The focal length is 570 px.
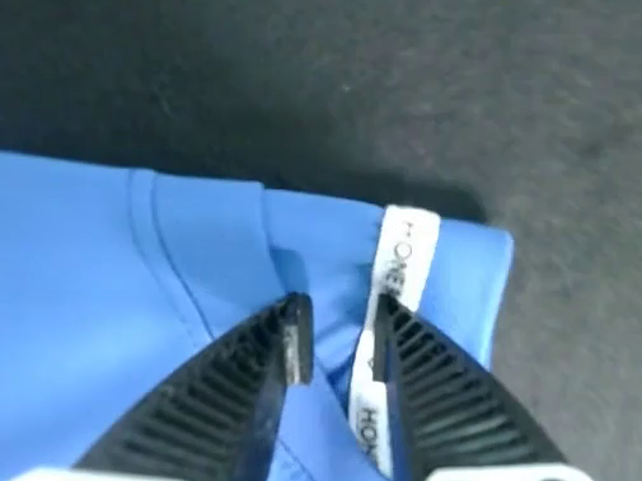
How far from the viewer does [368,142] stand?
0.416 ft

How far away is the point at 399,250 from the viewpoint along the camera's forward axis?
0.127m

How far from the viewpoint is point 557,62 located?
12.2cm

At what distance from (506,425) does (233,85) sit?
0.292 ft

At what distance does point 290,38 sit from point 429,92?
33 millimetres

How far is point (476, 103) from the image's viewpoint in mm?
127

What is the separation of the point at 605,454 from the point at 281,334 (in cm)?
9.4

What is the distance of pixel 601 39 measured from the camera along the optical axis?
4.75 inches

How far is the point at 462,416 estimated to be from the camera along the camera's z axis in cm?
9.2

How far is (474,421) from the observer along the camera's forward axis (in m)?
0.091

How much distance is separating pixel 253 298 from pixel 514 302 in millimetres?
63

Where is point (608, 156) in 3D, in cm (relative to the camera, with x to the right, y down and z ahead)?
(6.6, -1.9, 12.9)

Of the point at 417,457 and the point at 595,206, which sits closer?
the point at 417,457

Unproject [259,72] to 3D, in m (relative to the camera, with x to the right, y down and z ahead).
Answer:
(-0.014, -0.037, 0.128)

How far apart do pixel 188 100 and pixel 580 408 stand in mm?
120

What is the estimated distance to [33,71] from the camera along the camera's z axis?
0.128 metres

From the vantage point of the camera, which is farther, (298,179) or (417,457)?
(298,179)

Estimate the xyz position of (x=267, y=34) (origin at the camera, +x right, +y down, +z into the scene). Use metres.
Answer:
(-0.012, -0.045, 0.126)

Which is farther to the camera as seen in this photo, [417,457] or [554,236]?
[554,236]

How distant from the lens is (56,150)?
0.433 ft

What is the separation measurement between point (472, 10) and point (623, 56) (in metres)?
0.035
